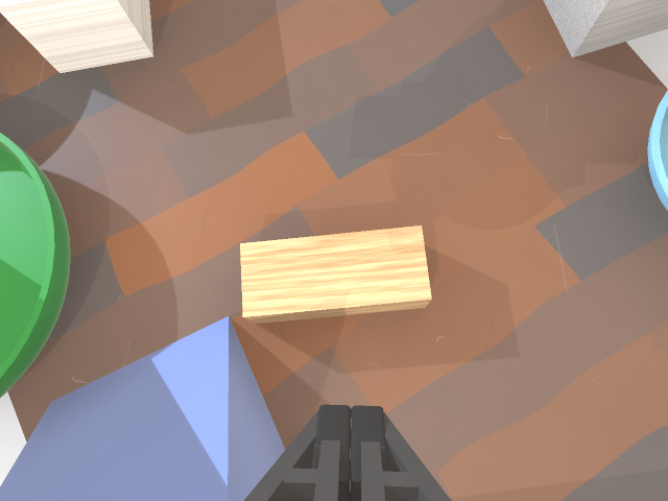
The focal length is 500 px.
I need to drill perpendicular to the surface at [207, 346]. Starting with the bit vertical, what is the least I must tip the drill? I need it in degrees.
~56 degrees
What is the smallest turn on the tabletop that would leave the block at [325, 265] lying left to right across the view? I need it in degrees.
~5 degrees
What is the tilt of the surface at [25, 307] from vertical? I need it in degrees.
~90 degrees
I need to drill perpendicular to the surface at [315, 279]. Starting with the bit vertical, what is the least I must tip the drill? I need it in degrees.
~0 degrees
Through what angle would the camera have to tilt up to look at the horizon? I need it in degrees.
~75 degrees
